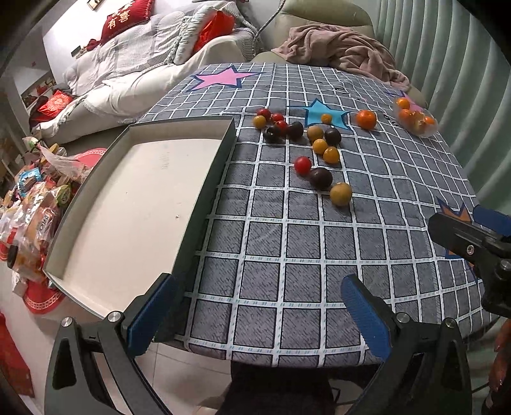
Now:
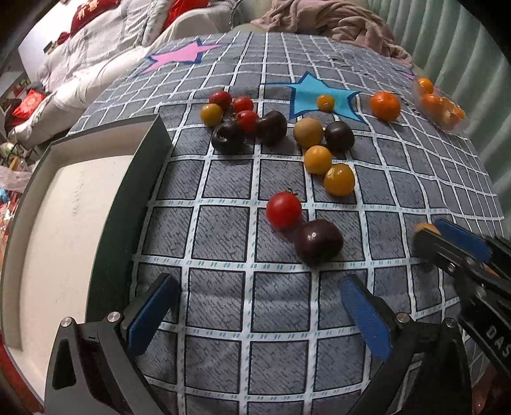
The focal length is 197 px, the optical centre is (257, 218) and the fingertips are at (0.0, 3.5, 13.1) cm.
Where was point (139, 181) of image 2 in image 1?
[223, 152]
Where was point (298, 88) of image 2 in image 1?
[310, 109]
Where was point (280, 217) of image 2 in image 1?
[300, 167]
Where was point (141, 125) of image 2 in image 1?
[220, 121]
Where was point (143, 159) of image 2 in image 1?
[226, 140]
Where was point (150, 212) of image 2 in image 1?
[227, 166]
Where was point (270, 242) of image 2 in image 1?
[296, 181]
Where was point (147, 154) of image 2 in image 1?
[228, 138]
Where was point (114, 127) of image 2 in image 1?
[196, 120]
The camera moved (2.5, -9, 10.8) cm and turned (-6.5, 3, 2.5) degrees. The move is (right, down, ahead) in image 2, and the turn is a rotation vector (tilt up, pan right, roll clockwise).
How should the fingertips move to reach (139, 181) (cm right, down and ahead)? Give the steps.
In image 1: (223, 152)
Lens distortion: too large to triangulate
Depth by eye: about 11.9 cm
Right of the camera: about -8.3 cm
Down from the camera: about -2.6 cm
Offset = (right, down, depth) - fingertips = (-8.3, -2.6, 11.9) - (0.0, 3.5, 13.1) = (-8.3, -6.1, -1.2) cm
If I closed now, would that point be between the fingertips? no
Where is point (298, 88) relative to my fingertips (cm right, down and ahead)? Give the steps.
In image 1: (310, 109)
Lens distortion: too large to triangulate
Depth by eye: about 18.8 cm
Right of the camera: about 4.7 cm
Down from the camera: about -15.0 cm
Offset = (right, down, depth) - fingertips = (4.7, -15.0, 18.8) - (0.0, 3.5, 13.1) = (4.7, -18.5, 5.7) cm
If I closed now, would that point be between the fingertips? no
